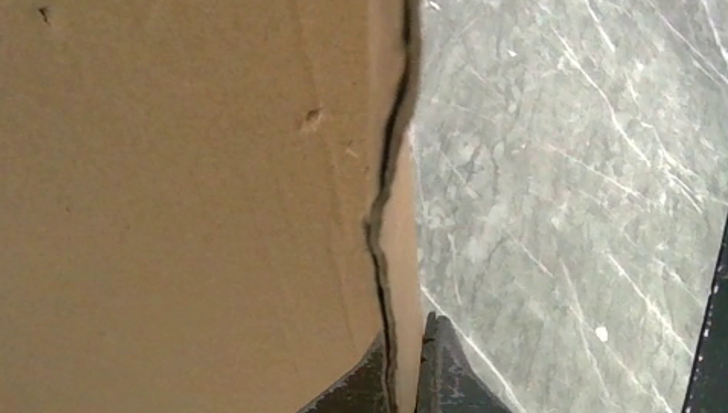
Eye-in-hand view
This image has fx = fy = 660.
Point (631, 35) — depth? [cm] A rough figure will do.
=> 54
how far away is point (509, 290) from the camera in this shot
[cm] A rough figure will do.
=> 41
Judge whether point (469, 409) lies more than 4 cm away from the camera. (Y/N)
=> Y
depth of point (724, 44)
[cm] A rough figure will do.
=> 57
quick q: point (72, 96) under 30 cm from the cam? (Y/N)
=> Y
